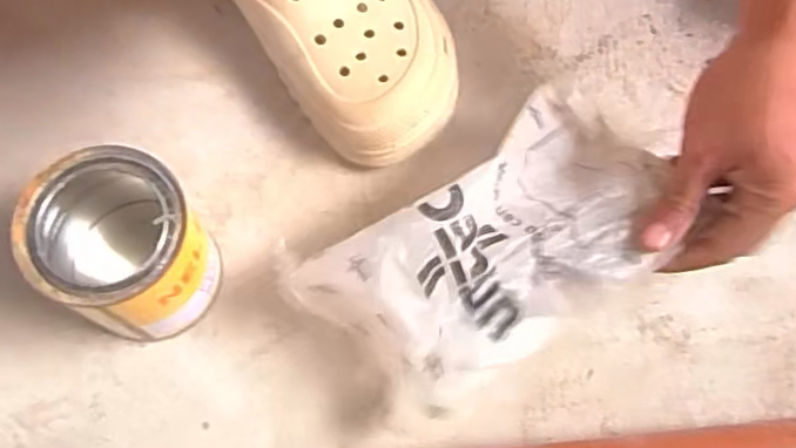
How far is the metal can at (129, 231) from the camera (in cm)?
39.9
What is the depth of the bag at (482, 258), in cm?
38.8
